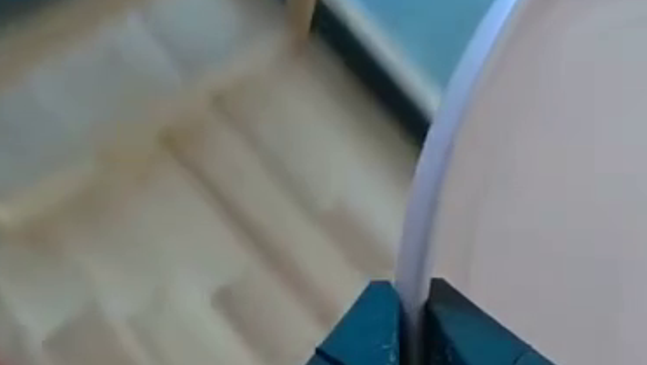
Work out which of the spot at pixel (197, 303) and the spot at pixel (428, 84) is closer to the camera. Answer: spot at pixel (197, 303)
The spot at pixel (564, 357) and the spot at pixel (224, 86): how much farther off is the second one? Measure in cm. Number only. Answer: 26.8
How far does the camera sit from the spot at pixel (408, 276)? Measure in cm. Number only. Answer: 9.4
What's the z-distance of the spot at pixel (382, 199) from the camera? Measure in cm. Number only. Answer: 40.8
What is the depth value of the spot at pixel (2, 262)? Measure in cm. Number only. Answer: 35.9
